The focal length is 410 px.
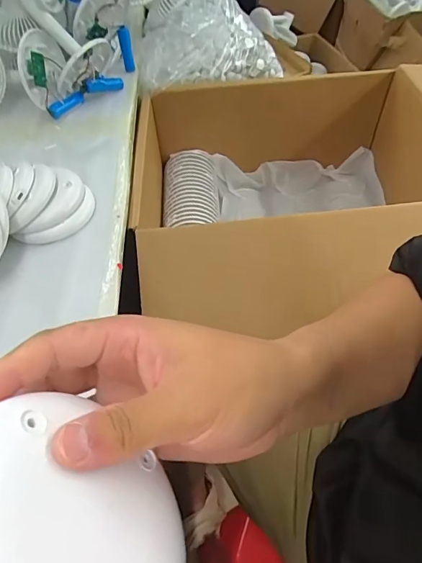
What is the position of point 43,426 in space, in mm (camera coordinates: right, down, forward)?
(-65, 57, 159)

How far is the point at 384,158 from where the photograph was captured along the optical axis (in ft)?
2.841

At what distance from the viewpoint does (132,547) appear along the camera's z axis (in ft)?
0.510

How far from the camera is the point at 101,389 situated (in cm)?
20.4

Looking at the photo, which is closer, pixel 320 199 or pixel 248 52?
pixel 248 52

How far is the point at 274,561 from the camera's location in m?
0.497

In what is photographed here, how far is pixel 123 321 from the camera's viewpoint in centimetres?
19.2

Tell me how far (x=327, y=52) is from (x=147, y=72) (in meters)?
1.019

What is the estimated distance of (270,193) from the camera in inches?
36.03

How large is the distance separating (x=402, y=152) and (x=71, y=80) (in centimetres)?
65.4

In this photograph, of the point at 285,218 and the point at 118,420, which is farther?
the point at 285,218

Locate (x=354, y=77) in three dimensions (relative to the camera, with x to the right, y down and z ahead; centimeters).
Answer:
(26.6, -37.8, 75.2)

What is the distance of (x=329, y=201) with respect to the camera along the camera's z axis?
0.919 m

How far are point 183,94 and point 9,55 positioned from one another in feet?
0.957

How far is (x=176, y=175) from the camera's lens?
2.695ft

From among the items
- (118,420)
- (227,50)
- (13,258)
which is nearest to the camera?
(118,420)

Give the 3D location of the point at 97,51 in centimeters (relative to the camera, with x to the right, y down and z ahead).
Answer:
(-18.0, -36.5, 64.6)

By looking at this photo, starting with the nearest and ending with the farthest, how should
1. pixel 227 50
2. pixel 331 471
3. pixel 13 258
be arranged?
pixel 331 471
pixel 13 258
pixel 227 50

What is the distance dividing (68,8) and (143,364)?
69.2 centimetres

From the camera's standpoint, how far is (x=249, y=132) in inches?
34.21

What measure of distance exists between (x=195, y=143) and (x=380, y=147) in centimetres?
39.1

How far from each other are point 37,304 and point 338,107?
68.7cm
